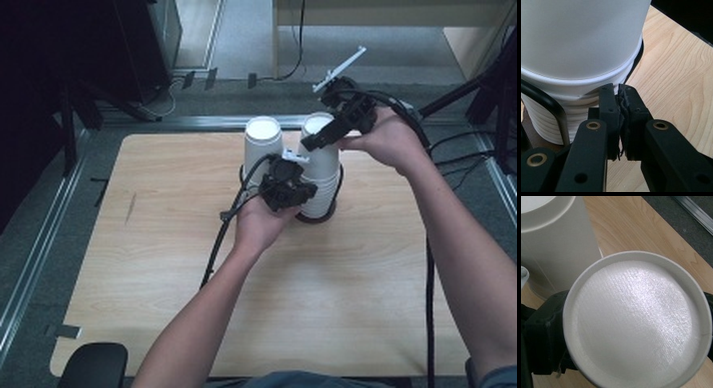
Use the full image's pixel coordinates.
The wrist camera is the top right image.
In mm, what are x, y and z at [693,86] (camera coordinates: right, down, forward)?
(125, -17, 302)

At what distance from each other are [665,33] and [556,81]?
32.3 cm

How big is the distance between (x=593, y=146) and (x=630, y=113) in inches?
1.19

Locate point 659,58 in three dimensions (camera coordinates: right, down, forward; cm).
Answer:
(7.3, -6.7, 31.6)

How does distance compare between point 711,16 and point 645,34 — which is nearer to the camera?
point 645,34

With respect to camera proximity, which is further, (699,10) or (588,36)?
(699,10)

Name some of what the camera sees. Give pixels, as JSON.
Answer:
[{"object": "black wire holder", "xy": [534, 93]}]

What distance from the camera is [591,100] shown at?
10.3 centimetres

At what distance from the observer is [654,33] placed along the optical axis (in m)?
0.347

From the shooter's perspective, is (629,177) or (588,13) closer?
(588,13)

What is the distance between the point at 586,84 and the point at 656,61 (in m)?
0.244

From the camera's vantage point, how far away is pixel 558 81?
8.2cm

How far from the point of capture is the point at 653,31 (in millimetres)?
350

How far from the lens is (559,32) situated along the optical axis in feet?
0.239

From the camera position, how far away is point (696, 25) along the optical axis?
2.146ft

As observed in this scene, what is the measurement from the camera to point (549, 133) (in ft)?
0.528

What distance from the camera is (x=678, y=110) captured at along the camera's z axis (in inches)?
10.62

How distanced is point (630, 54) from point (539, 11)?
0.059 metres
